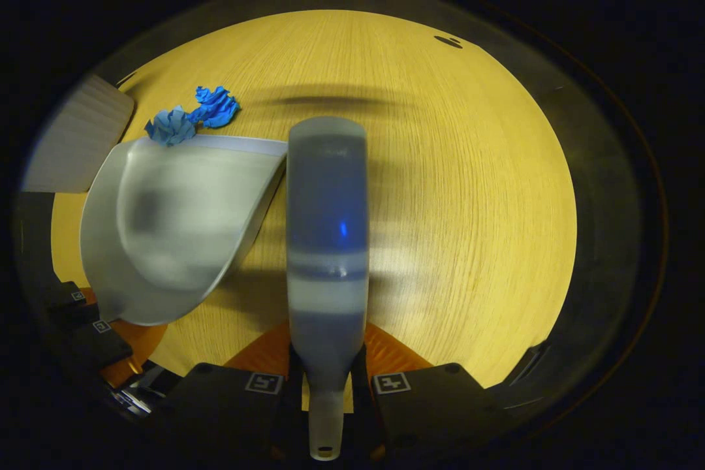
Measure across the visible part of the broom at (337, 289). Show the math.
Real size ≈ 3.4 cm
Opposite edges: (287, 289), (367, 289)
Size in the image = 367 − 287 = 80 px
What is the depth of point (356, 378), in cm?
6.6
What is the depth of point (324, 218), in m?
0.077
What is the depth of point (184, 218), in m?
0.130
